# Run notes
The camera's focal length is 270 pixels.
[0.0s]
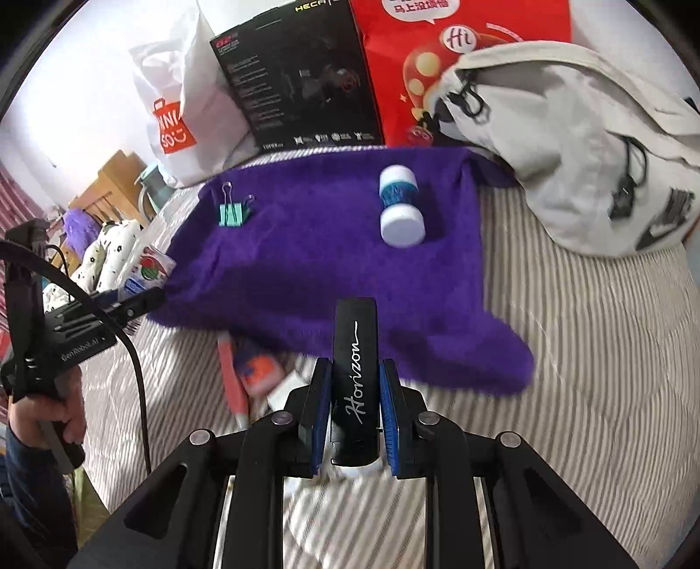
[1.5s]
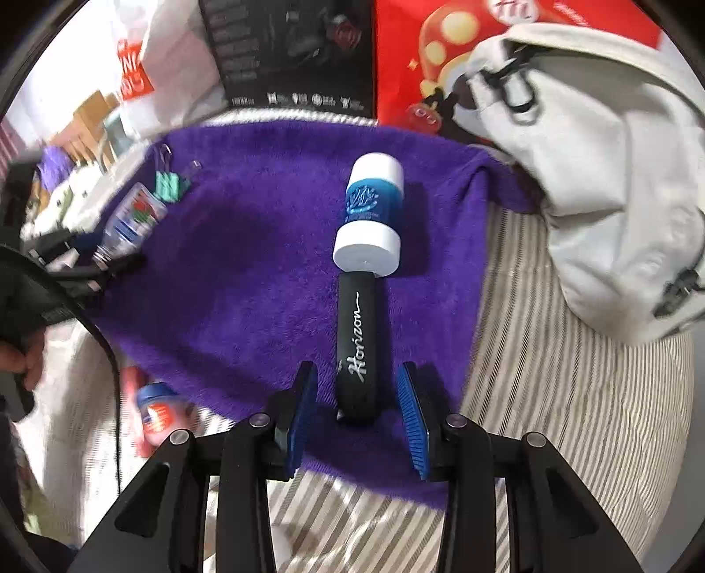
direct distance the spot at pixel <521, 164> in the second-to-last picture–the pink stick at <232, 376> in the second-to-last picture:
28.8cm
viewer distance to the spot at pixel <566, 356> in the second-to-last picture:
15.3cm
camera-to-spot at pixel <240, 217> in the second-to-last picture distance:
29.3cm
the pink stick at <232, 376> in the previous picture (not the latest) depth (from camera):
19.4cm
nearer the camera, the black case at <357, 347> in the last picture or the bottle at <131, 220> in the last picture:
The black case
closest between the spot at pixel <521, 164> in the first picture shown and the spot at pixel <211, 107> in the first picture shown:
The spot at pixel <521, 164> in the first picture shown
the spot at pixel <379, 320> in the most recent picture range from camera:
14.6cm
